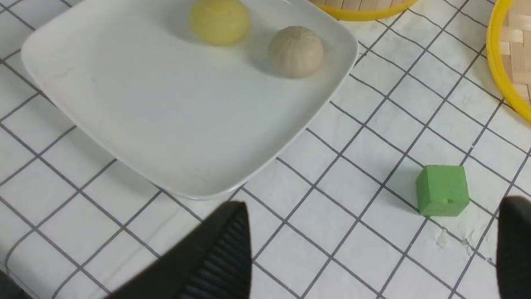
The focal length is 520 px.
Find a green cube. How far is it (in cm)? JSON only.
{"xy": [442, 194], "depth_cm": 41.9}
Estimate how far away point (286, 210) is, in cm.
42.7
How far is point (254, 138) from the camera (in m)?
0.454
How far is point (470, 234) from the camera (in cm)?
44.4
